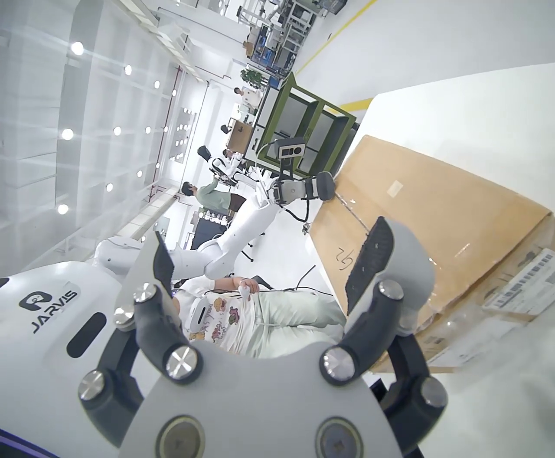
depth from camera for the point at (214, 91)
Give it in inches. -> about 221.5 in
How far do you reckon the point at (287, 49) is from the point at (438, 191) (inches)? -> about 233.2 in
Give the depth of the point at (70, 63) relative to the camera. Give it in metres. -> about 2.880 m
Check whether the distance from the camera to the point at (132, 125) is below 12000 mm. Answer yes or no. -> yes
